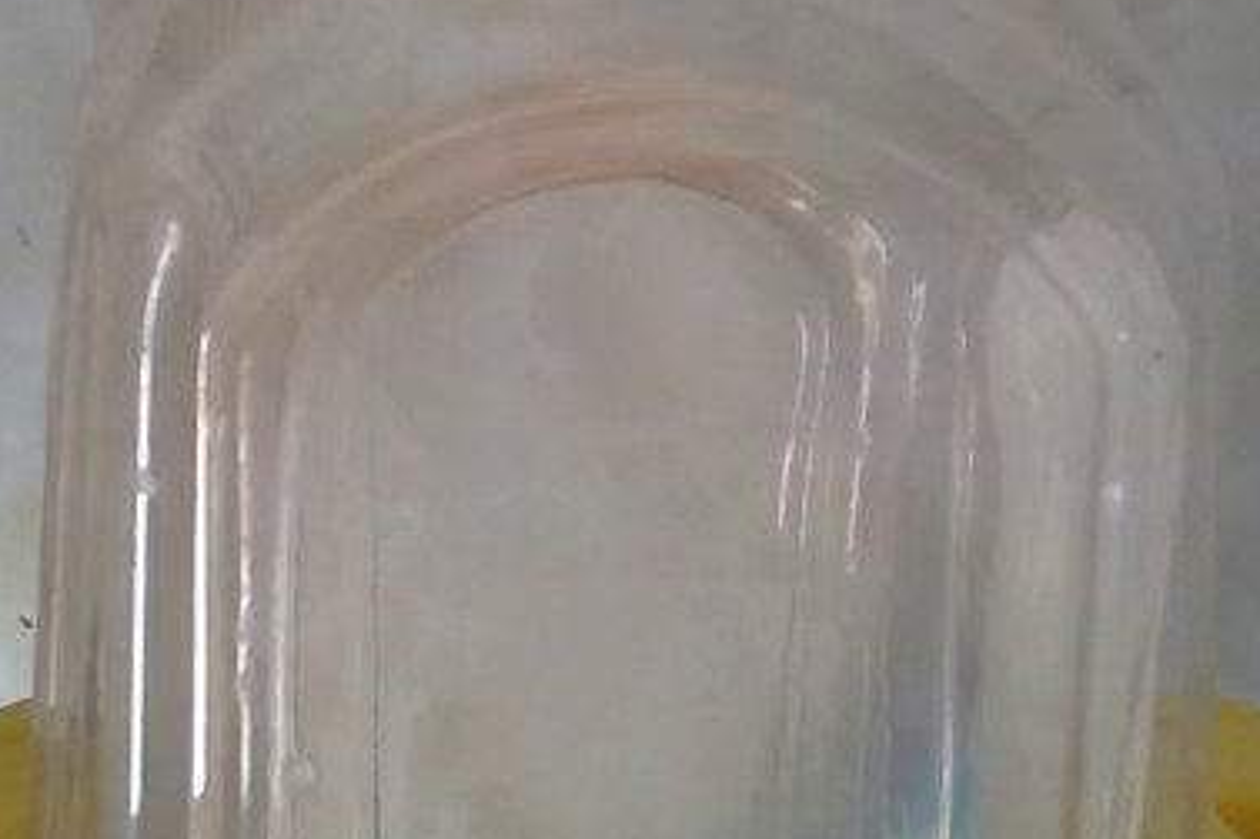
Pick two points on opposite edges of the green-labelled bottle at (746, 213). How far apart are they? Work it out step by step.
True size ≈ 23.1 cm
Endpoints: (71, 213), (1218, 213)
Size in the image = 1218 − 71 = 1147 px
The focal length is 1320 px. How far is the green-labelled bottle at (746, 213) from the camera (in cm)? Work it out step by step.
Distance from the camera = focal length × true size / size in the image = 1320 × 23.1 / 1147 = 26.6 cm
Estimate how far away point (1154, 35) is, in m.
0.278
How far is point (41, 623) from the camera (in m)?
0.239
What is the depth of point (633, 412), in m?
0.253
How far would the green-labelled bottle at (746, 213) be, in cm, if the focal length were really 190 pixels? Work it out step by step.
Distance from the camera = focal length × true size / size in the image = 190 × 23.1 / 1147 = 3.8 cm
